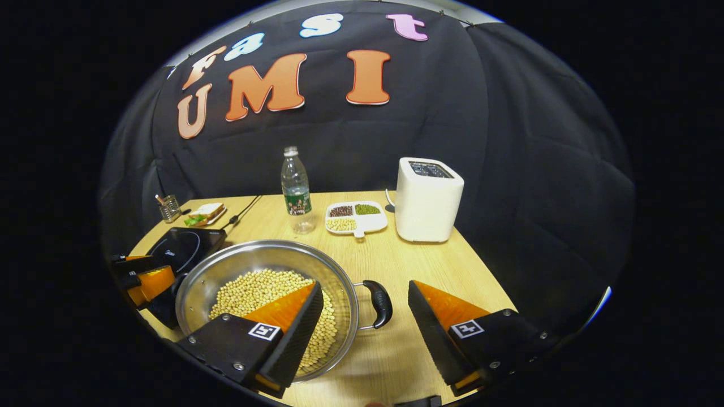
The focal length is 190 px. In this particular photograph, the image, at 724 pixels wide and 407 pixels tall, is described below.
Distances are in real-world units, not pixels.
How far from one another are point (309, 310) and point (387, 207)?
0.437 metres

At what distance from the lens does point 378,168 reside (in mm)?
675

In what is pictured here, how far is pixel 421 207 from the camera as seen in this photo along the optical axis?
1.068 feet

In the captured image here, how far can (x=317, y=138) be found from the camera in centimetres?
60.1

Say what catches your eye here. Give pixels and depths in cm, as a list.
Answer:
- soybeans (249, 291): 21.6 cm

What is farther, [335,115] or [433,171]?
[335,115]

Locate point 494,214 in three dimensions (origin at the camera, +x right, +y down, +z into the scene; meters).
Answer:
(0.554, 0.032, 0.613)

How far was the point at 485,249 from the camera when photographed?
2.176 ft

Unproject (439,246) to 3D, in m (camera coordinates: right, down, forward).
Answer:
(0.165, 0.095, 0.355)

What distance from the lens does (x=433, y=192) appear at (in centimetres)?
30.7

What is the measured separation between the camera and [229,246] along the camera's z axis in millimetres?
342

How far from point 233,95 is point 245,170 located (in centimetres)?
38.2

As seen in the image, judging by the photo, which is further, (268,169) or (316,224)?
(268,169)

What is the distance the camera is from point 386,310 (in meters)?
0.154

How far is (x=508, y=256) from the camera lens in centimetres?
54.6

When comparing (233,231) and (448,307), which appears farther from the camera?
(233,231)

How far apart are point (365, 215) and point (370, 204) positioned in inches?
2.58

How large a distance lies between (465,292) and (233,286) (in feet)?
1.272
